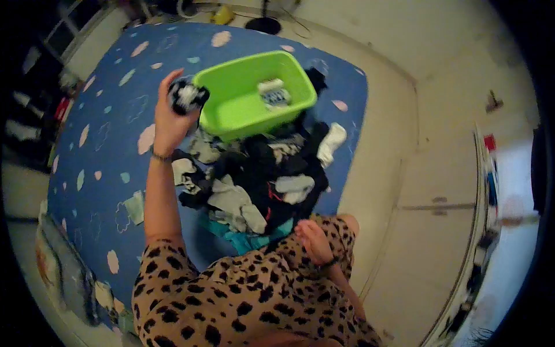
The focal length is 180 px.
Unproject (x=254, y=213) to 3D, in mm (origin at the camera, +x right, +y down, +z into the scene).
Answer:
(-55, 122, 483)

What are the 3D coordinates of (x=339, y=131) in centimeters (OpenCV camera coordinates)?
(23.9, -13.7, 61.9)

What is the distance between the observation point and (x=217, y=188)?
1.590ft

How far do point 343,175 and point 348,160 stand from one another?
0.066 metres

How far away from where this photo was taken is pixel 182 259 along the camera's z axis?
0.270 metres

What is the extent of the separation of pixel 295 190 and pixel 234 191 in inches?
7.09

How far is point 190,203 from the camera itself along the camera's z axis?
22.09 inches

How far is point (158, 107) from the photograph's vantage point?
24.8cm

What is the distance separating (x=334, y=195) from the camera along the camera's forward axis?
24.51 inches

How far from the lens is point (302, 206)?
1.799 feet

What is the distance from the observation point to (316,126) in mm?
652

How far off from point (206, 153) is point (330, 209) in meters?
0.485

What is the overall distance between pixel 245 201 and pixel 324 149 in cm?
31.9

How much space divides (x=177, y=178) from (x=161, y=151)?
12.84 inches

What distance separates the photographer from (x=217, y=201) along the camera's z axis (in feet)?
1.648

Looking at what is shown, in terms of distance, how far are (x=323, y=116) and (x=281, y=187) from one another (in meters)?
0.343

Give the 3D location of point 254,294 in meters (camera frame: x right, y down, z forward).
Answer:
(-0.032, 0.200, 0.231)

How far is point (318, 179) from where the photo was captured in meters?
0.601
